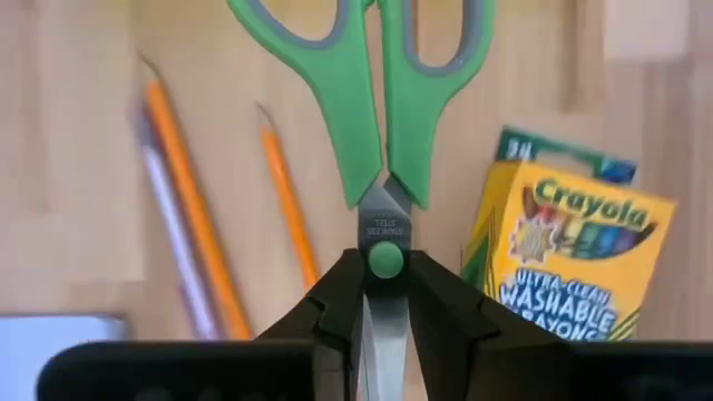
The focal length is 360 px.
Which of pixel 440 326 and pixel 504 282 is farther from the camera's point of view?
pixel 504 282

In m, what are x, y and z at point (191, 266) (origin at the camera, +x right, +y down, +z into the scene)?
(-0.081, 0.032, 0.178)

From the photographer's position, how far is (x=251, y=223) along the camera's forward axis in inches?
7.00

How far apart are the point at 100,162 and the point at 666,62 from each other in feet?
0.927

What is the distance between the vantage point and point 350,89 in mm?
99

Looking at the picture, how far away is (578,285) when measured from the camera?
0.158m

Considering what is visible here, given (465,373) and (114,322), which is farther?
(114,322)

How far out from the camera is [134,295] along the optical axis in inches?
7.06

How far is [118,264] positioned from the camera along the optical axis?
179 millimetres

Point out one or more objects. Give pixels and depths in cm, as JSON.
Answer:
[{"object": "crayon box", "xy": [570, 258], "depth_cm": 15.7}, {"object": "green-handled scissors", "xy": [409, 123], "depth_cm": 10.0}]

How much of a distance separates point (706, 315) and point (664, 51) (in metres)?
0.134

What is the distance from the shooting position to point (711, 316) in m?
0.182

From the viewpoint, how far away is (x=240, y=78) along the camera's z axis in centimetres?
17.5

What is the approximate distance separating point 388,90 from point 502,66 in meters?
0.105

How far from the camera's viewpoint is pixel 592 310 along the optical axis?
15.9cm

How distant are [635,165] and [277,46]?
0.182 m

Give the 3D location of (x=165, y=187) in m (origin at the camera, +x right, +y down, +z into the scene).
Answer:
(-0.093, -0.007, 0.176)

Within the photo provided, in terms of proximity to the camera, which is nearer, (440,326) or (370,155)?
(440,326)
